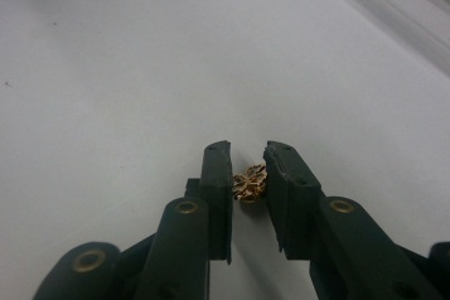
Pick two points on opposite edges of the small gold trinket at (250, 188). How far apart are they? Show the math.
True size ≈ 1.3 cm
Opposite edges: (250, 167), (250, 202)
Size in the image = 202 − 167 = 35 px
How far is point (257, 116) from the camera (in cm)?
12.6
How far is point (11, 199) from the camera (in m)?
0.115
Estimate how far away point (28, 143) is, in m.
0.124
